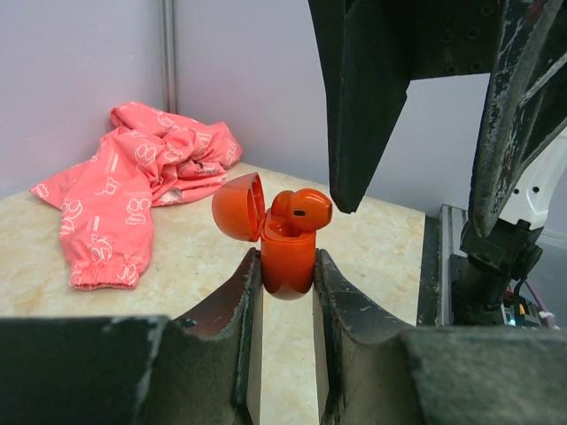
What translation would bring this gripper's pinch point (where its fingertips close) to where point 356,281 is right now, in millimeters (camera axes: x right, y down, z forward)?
(102, 84, 373)

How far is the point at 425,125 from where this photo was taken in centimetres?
71.5

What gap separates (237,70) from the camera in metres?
0.817

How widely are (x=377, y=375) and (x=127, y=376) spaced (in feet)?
0.104

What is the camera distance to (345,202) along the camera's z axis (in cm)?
12.4

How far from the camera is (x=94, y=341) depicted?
0.033 m

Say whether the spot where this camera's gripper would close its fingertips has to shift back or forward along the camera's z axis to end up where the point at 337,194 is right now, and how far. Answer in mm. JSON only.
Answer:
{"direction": "back", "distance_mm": 27}

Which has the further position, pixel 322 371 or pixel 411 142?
pixel 411 142

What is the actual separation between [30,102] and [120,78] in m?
0.207

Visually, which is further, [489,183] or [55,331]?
[489,183]

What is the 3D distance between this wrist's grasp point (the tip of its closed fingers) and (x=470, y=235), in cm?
38.6

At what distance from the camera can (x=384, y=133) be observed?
139 millimetres

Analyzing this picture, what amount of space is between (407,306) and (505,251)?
14.5 centimetres

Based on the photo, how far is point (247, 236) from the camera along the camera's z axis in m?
0.120

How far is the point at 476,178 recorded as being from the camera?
0.299 ft

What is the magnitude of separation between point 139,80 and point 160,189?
1.108 feet

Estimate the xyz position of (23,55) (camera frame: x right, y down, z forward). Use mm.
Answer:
(-439, -262, 569)

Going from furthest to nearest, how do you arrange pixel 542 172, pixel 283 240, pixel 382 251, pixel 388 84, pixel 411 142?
pixel 411 142 > pixel 382 251 > pixel 542 172 > pixel 388 84 > pixel 283 240

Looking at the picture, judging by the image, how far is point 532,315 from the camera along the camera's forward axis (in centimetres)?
49.3

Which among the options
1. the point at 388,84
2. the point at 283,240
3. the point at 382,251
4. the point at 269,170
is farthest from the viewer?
the point at 269,170

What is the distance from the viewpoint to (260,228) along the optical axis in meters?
0.124

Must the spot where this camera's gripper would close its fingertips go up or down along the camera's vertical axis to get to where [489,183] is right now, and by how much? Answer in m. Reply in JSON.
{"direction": "up", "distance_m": 0.027}

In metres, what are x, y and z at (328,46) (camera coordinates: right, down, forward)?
(0.013, -0.056, 0.115)

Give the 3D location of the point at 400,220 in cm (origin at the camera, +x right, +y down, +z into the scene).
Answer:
(22.8, 1.6, 70.0)

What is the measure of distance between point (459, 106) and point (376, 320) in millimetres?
717

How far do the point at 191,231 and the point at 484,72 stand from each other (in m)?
0.511

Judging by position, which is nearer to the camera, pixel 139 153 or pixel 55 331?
pixel 55 331
